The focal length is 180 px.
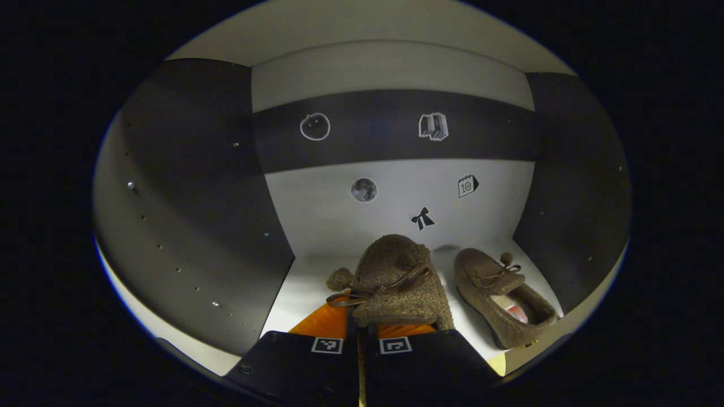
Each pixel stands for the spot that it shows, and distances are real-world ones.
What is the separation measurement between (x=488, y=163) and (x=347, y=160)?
22.4cm

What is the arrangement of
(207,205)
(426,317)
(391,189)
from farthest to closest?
1. (391,189)
2. (207,205)
3. (426,317)

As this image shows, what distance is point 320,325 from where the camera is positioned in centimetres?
8.0

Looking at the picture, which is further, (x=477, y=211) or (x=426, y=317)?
(x=477, y=211)

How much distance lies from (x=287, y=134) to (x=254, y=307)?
28.3cm

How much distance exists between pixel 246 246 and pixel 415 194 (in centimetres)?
25.7

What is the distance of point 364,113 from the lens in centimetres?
20.7

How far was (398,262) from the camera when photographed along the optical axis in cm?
12.9

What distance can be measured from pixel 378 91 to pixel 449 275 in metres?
0.34

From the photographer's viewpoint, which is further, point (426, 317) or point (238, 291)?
point (238, 291)

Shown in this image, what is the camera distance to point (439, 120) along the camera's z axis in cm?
20.6

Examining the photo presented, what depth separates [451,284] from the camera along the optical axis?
246 millimetres

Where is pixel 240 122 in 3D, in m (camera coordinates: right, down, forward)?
(-0.169, -0.132, 0.184)

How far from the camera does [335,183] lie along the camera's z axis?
257 mm

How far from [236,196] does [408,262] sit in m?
0.22

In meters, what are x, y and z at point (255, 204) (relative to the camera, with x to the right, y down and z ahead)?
(-0.156, -0.001, 0.234)

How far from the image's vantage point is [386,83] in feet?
0.60

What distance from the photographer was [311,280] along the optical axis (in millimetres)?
286

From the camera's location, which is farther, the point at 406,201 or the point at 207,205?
the point at 406,201

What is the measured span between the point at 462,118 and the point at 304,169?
24.5 cm

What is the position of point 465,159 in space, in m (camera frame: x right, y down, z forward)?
(0.156, -0.079, 0.231)

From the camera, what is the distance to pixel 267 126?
214 millimetres

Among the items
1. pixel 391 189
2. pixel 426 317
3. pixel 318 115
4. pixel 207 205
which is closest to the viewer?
pixel 426 317
